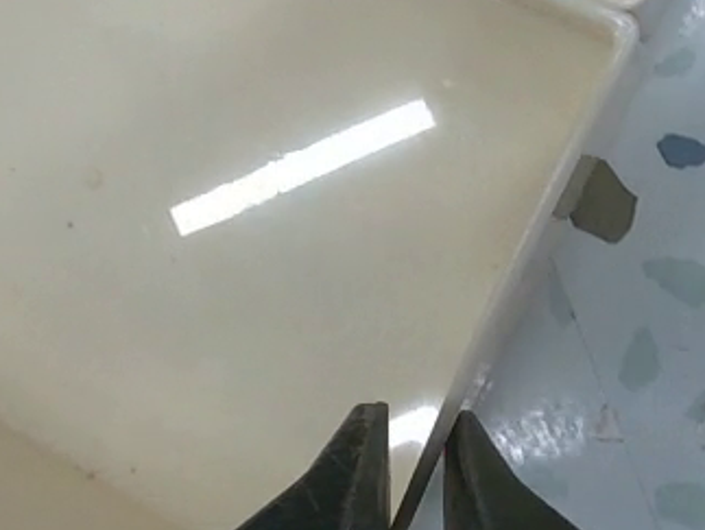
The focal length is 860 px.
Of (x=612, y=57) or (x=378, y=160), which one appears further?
(x=378, y=160)

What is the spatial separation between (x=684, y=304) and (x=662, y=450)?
1.37 inches

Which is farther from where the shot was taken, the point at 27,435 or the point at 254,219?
the point at 27,435

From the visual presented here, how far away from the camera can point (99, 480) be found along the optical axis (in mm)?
241

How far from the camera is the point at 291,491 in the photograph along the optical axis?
105 millimetres

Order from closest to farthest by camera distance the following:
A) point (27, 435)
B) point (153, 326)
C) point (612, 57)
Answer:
point (612, 57) → point (153, 326) → point (27, 435)

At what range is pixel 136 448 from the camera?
9.30 inches

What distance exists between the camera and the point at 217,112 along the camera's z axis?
0.209 m

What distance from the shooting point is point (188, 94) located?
0.694 feet

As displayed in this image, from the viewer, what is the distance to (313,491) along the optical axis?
104 mm

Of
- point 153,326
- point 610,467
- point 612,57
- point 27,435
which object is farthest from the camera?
point 27,435

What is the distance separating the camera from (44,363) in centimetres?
24.3

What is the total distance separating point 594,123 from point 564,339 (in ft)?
0.161

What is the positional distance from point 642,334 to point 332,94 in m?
0.088

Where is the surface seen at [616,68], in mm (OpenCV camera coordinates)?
(52, -38, 168)

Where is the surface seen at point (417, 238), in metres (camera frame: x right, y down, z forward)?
(0.015, -0.006, 0.196)

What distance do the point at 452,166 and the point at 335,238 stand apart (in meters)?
0.033

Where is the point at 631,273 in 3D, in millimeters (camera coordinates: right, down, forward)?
(62, 2, 185)

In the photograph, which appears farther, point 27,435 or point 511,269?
point 27,435

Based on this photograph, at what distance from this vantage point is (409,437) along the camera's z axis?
0.204 metres

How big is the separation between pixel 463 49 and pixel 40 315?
5.34 inches

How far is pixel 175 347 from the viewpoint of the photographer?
22.6cm
